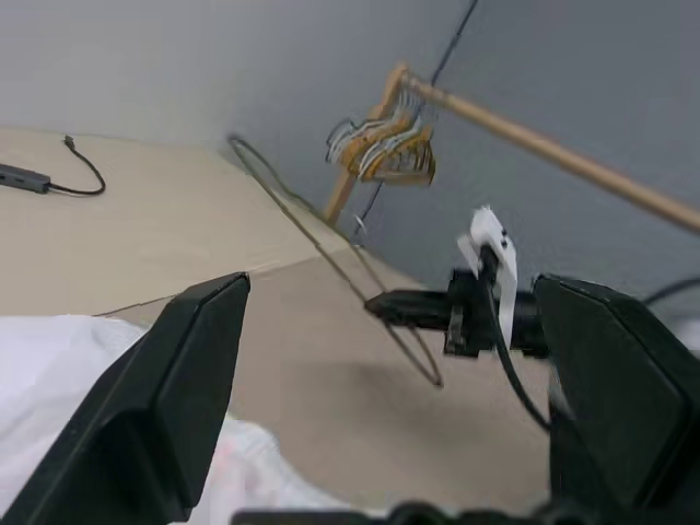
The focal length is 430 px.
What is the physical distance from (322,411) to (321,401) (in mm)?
11

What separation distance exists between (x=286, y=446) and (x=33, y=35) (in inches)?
22.01

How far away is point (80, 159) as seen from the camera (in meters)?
0.57

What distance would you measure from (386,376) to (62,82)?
0.56 m

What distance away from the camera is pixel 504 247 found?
301 mm

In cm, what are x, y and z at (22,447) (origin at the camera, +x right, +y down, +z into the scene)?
(-15.9, 9.0, 20.7)

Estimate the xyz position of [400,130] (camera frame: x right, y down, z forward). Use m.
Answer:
(0.095, -0.242, 0.771)

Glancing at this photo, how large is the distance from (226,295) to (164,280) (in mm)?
365

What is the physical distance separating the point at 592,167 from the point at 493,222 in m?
0.43

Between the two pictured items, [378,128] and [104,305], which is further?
[378,128]

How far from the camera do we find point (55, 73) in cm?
54.6

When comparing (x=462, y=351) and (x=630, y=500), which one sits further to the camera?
(x=462, y=351)

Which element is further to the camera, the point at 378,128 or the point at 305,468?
the point at 378,128

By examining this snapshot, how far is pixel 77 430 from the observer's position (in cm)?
5.9

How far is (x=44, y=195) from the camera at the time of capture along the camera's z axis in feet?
1.49

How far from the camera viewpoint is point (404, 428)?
0.38 m

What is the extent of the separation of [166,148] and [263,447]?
661 millimetres

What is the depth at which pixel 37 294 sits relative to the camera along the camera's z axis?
0.32m

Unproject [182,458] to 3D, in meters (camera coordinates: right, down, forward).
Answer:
(-0.026, 0.031, 0.067)

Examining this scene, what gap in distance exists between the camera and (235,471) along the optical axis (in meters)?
0.25

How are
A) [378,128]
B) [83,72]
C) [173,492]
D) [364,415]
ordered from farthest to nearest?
[378,128] > [83,72] > [364,415] > [173,492]

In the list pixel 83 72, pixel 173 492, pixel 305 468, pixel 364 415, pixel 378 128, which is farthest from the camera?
pixel 378 128

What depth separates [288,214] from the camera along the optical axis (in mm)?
794
